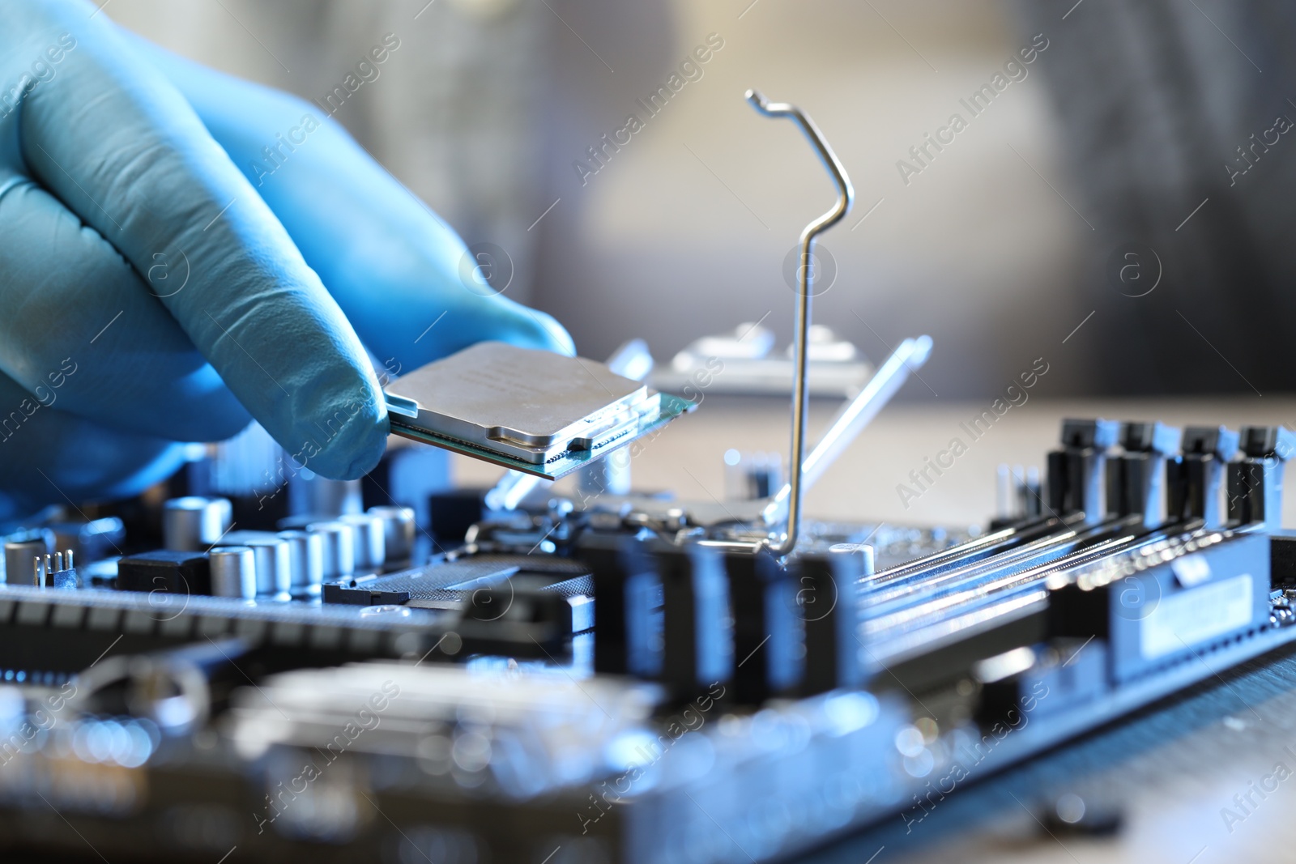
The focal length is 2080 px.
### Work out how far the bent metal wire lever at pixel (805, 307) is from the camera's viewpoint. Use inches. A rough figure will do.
roughly 9 in

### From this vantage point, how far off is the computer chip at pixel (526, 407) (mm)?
roughly 269 mm

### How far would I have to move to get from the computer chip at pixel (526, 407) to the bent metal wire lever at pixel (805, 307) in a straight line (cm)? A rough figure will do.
roughly 5 cm

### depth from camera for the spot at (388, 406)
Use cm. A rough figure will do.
roughly 27 cm

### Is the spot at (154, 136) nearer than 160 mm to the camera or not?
no

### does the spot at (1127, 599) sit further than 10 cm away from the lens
yes

